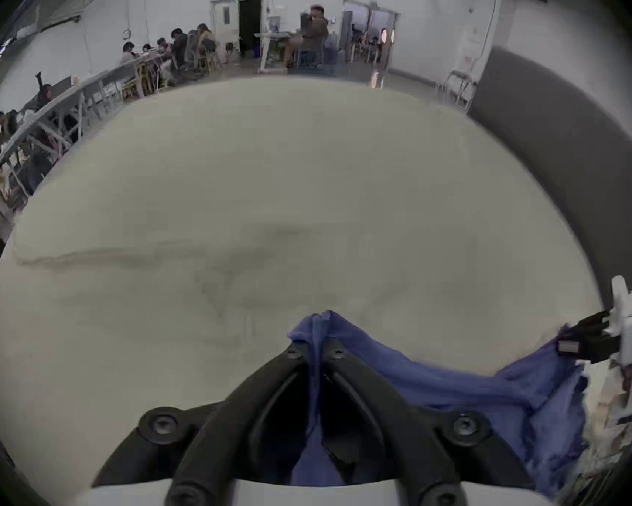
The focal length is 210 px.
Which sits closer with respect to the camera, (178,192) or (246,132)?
(178,192)

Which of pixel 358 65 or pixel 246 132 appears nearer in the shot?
pixel 246 132

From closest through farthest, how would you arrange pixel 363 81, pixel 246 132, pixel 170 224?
pixel 170 224, pixel 246 132, pixel 363 81

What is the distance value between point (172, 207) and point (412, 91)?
17.059 ft

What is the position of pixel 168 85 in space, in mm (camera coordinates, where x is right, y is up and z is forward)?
(-2802, 3176, 2482)

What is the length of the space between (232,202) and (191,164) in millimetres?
132

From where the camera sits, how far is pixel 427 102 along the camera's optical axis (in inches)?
29.93

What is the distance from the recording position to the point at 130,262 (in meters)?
0.209

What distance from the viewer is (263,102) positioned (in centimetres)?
47.2

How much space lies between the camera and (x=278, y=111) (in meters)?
0.434

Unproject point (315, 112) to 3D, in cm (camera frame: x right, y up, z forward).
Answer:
(0.0, 35.0, 44.7)

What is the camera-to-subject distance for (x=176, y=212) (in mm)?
246

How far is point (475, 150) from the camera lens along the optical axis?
1.611ft

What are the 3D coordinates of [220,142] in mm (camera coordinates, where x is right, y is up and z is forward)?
(-179, 206, 332)

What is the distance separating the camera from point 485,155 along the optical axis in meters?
0.492

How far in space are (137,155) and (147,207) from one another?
196mm

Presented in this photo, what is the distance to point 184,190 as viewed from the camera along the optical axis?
10.38 inches

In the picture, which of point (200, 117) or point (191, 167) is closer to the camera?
point (191, 167)

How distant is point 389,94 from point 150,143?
88.7 cm

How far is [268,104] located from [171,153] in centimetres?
30.3

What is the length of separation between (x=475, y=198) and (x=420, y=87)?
6.419 meters

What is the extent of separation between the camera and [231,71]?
3.012 metres

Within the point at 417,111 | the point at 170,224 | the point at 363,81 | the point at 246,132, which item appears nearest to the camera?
the point at 170,224
